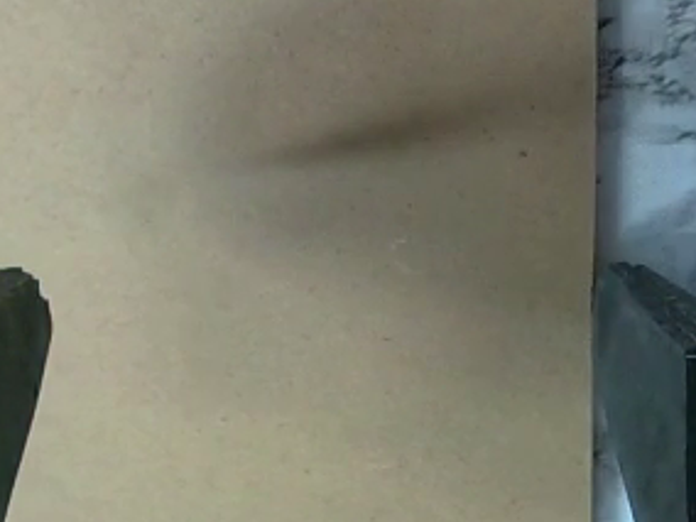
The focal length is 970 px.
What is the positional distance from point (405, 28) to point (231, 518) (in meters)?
0.132

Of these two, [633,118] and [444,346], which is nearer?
[633,118]

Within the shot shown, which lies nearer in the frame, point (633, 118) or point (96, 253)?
point (633, 118)

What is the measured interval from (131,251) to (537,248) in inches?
3.33

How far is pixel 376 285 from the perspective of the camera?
17.1cm

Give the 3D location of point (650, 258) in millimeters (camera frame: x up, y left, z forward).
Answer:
(1, -46, 148)

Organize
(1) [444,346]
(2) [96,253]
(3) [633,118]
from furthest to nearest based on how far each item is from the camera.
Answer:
(2) [96,253], (1) [444,346], (3) [633,118]

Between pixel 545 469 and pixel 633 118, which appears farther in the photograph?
pixel 545 469

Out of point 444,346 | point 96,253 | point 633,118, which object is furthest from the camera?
point 96,253

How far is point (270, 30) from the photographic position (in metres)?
0.151

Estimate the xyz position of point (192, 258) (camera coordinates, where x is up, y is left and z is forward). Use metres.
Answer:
(0.001, 0.030, 0.188)

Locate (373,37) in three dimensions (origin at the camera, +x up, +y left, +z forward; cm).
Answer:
(3.4, -0.4, 14.4)

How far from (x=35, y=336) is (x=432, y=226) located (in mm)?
64

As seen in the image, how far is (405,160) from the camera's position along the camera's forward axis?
6.05 inches

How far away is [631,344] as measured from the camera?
13.2cm

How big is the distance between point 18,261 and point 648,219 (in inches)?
5.33

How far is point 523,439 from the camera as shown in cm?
17.5

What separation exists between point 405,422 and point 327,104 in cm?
6.6

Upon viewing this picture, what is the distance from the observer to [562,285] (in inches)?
6.05

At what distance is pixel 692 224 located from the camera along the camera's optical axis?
140 millimetres

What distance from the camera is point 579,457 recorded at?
0.564 ft

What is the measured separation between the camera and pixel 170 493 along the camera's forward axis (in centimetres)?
23.3
